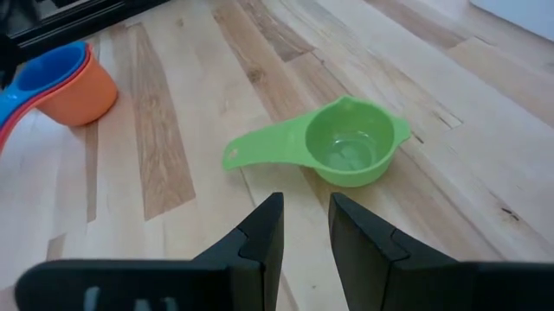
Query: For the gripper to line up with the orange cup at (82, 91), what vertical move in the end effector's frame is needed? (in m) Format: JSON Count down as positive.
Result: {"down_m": -0.019}
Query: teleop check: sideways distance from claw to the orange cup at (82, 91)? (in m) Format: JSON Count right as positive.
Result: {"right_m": -0.224}
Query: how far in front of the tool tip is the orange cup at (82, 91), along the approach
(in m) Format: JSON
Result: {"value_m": 0.207}
